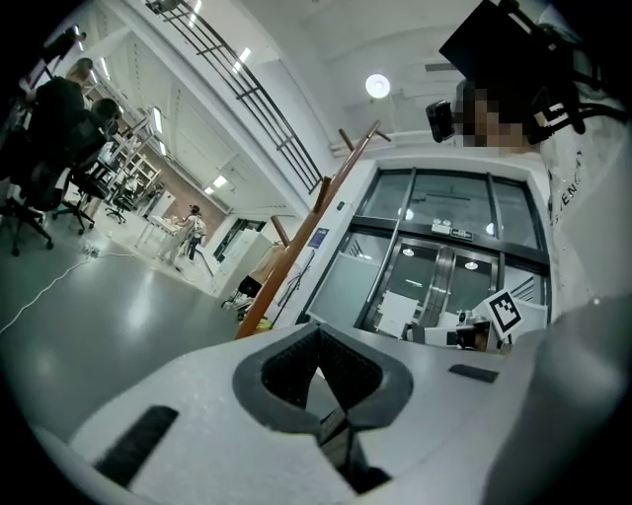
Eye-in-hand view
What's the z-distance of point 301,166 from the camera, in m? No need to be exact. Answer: around 3.43 meters
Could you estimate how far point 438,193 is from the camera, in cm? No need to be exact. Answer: around 257 centimeters
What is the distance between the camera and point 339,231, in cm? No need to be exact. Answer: around 288 centimeters
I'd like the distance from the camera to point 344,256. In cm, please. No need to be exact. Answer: around 284 centimeters
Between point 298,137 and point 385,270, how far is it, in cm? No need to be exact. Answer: around 363 centimeters
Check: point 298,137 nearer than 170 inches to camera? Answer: yes
